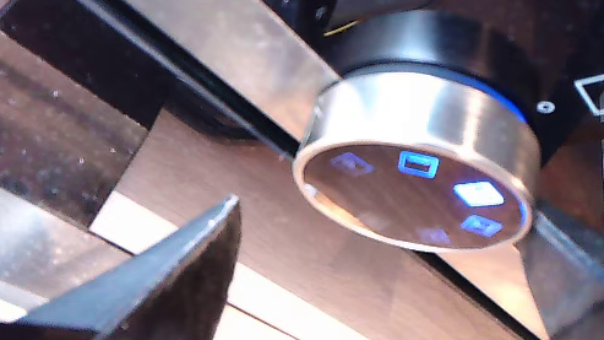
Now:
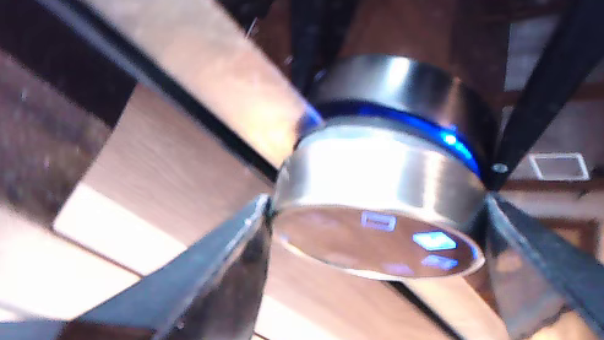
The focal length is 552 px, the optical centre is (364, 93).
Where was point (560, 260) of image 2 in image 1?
on the gripper
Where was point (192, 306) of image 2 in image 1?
on the gripper
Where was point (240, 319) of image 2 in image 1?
on the gripper
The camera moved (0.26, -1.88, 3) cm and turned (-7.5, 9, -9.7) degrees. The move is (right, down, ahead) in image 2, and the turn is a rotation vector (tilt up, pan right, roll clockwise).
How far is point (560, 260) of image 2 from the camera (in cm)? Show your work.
In image 1: it moves with the camera, so can't triangulate
Depth ≈ 9.6 cm
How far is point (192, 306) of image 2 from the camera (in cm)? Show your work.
In image 1: it moves with the camera, so can't triangulate
Depth ≈ 8.7 cm
